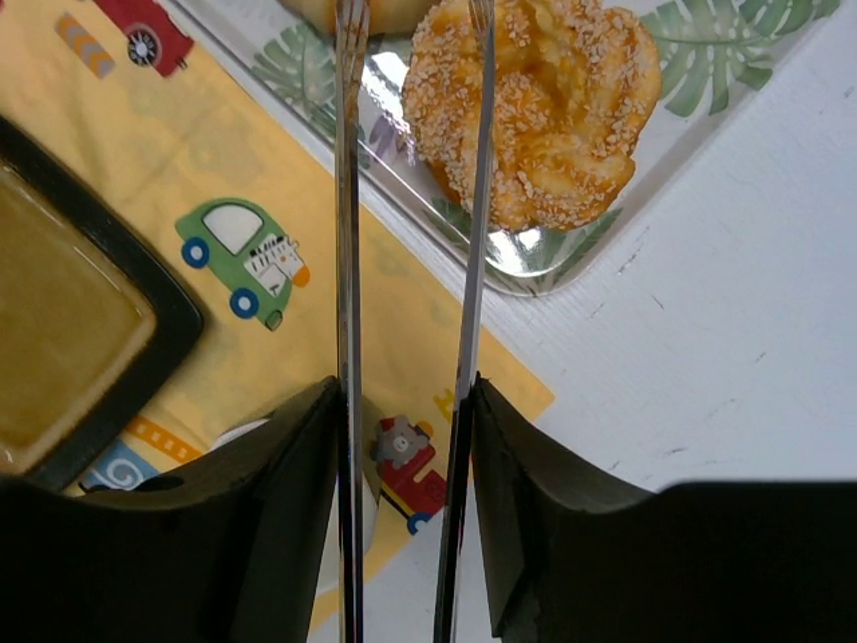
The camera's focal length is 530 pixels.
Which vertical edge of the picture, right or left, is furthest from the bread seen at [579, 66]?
Left
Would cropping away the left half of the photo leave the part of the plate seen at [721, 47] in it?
Yes
